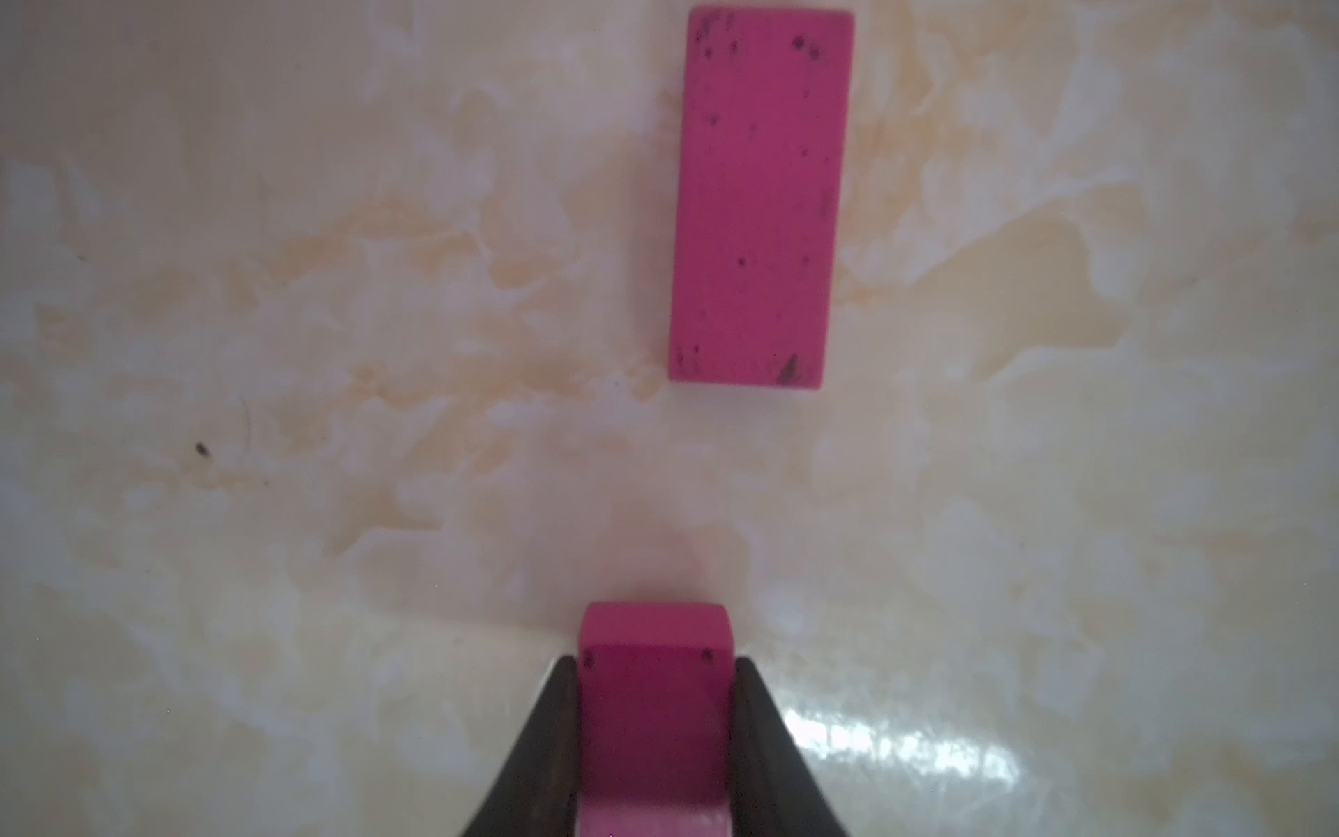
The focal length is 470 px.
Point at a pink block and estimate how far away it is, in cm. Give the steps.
Position in the image: (769, 59)
Edge pixels: (679, 191), (838, 200)
Apparent size = √((838 - 679)² + (200 - 191)²) = 159 px
True size ≈ 2.8 cm
Depth = focal length × true size / apparent size = 470 × 2.8 / 159 = 8.3 cm
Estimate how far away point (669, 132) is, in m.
0.095
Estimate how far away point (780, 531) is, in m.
0.102
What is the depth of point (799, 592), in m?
0.103
